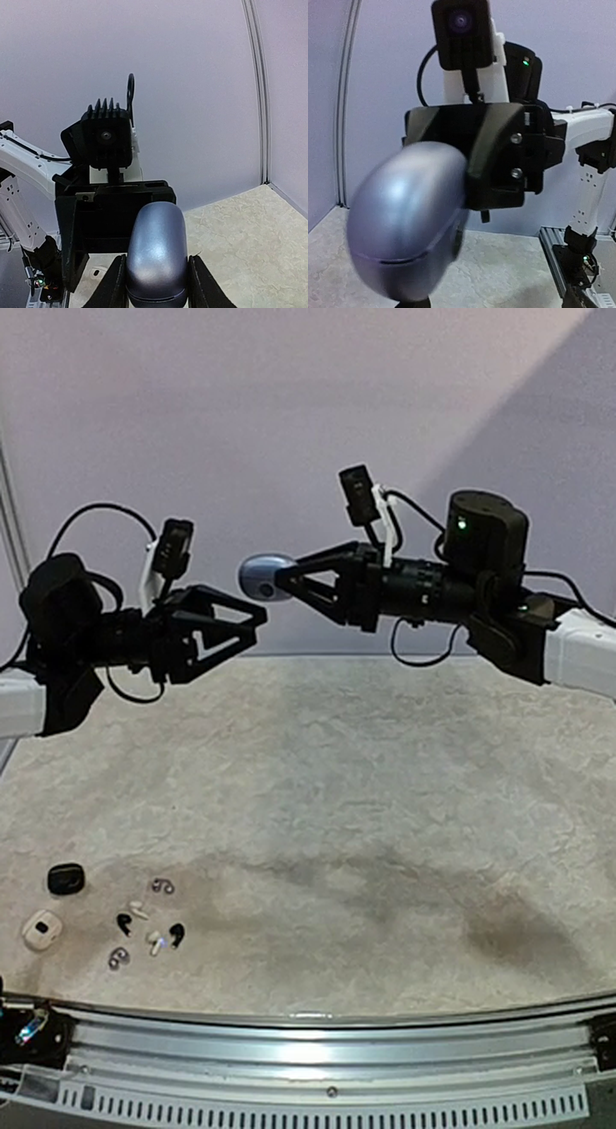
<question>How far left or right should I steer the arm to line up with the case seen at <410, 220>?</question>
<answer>Left 2.1 cm.</answer>
